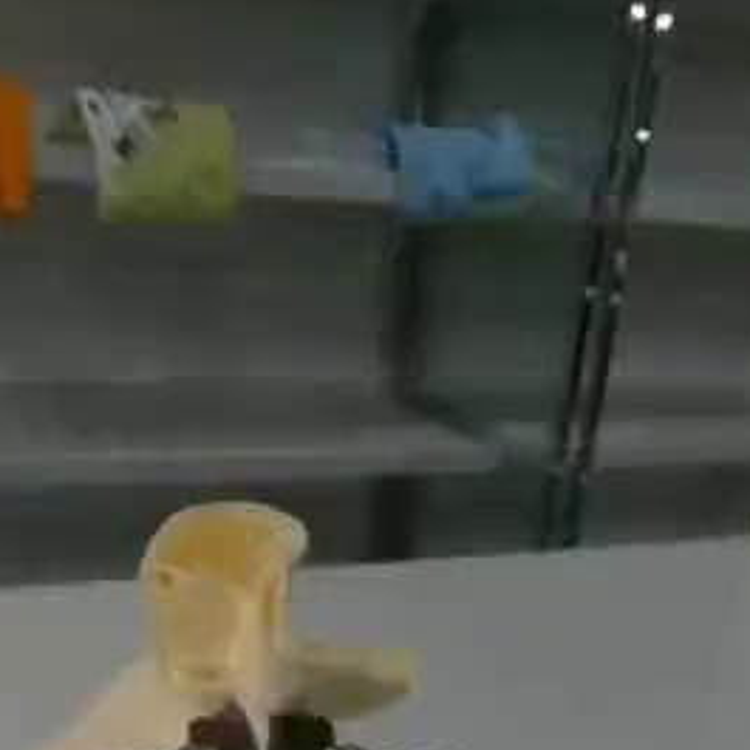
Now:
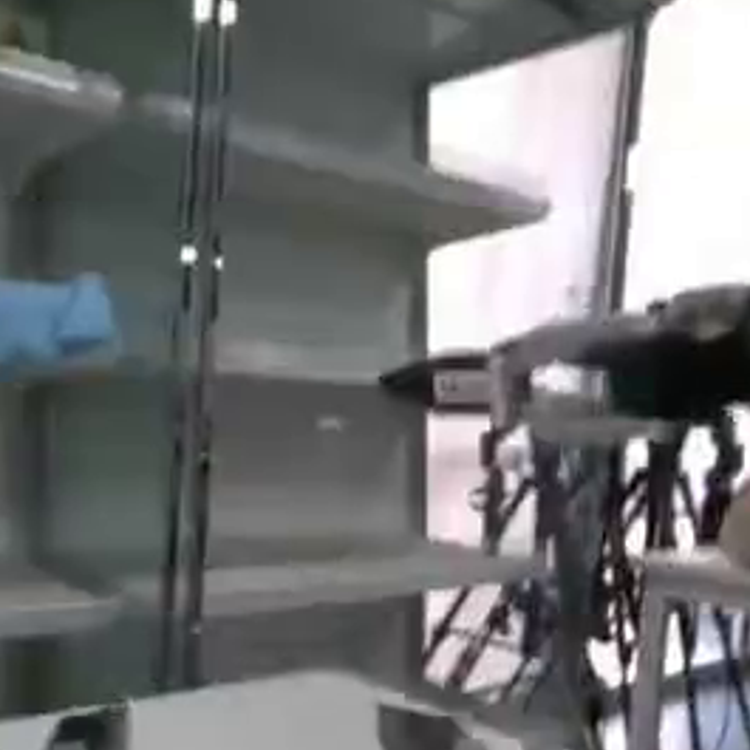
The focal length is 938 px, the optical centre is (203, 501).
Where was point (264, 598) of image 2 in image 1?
[643, 452]
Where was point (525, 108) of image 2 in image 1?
out of view
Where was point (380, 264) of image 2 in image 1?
out of view
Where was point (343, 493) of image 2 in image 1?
[716, 344]
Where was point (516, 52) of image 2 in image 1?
out of view
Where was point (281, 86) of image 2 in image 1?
out of view
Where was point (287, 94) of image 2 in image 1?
out of view
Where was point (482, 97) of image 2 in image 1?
out of view
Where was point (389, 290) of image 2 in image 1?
out of view
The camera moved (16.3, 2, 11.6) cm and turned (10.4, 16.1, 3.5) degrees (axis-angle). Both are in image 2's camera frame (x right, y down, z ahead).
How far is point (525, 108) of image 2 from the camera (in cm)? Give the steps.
Same point in image 1: out of view, so can't triangulate
Depth by eye ≈ 178.2 cm
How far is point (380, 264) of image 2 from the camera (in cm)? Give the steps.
Same point in image 1: out of view, so can't triangulate
Depth by eye ≈ 201.0 cm
